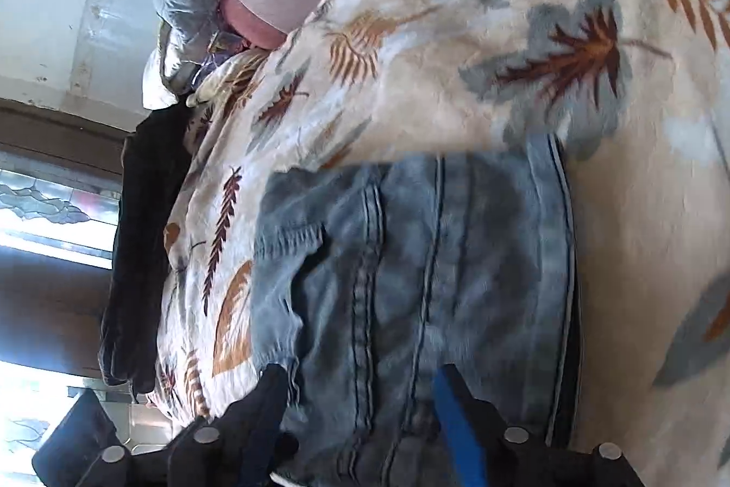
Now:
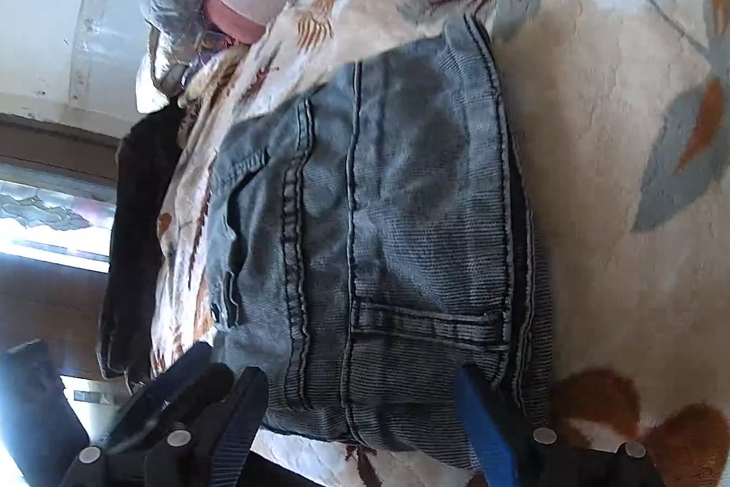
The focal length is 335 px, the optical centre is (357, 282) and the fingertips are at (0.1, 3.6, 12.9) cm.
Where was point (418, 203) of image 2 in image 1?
[490, 332]
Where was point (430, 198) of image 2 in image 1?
[500, 329]
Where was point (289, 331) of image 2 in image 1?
[354, 419]
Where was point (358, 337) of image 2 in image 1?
[406, 433]
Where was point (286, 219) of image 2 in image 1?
[357, 320]
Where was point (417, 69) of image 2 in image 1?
[500, 187]
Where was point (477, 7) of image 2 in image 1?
[549, 101]
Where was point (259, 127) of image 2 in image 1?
[314, 197]
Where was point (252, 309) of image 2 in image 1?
[314, 393]
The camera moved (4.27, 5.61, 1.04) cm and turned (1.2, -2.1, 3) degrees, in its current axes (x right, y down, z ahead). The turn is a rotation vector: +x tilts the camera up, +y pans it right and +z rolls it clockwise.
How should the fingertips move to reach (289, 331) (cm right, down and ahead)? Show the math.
Match in image 1: (354, 419)
Lens distortion: too large to triangulate
Depth by eye: about 14.9 cm
Right of the camera = (x - centre x) * depth / focal length = (289 - 357) * 14.9 / 335 = -3.0 cm
Down from the camera = (y - centre y) * depth / focal length = (331 - 282) * 14.9 / 335 = 2.2 cm
From the fingertips = (right, down, depth) - fingertips = (-3.0, 2.2, 14.9) - (0.1, 3.6, 12.9) = (-3.1, -1.4, 2.0) cm
Between the fingers? no
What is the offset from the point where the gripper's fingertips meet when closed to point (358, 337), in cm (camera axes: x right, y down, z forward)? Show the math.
Match in image 1: (406, 433)
Lens distortion: too large to triangulate
Depth by eye: about 13.1 cm
Right of the camera = (x - centre x) * depth / focal length = (358 - 357) * 13.1 / 335 = 0.0 cm
Down from the camera = (y - centre y) * depth / focal length = (337 - 282) * 13.1 / 335 = 2.2 cm
From the fingertips = (right, down, depth) - fingertips = (0.0, 2.2, 13.1) - (0.1, 3.6, 12.9) = (-0.1, -1.4, 0.2) cm
Between the fingers? maybe
